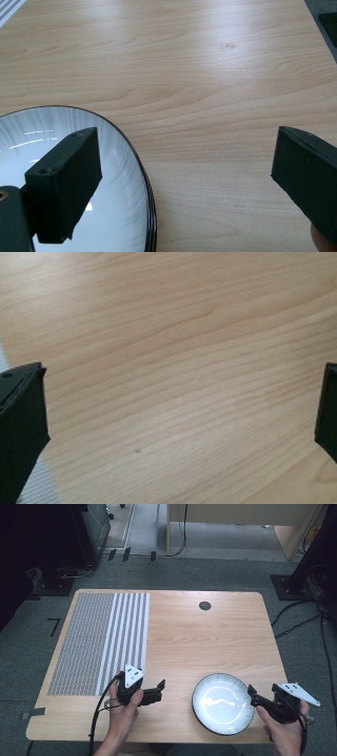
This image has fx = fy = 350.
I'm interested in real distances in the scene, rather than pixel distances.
As the crow flies, the spot at pixel 246,457 to the spot at pixel 162,477 is 4.8cm.
From the camera's viewpoint, the farther of the spot at pixel 313,321 and the spot at pixel 246,457 is the spot at pixel 313,321.
The distance from the camera to the spot at pixel 112,401 is 19.1cm.
The offset in depth of the spot at pixel 307,278 relative to the spot at pixel 227,498 is 13.4cm.
Between the spot at pixel 162,477 and the spot at pixel 304,439, the more distant from the lens is the spot at pixel 304,439.
The distance from the spot at pixel 227,498 to the spot at pixel 307,278 is 22.0cm.
The Euclidean distance from the spot at pixel 304,439 to the spot at pixel 112,401 measures 11.0cm.
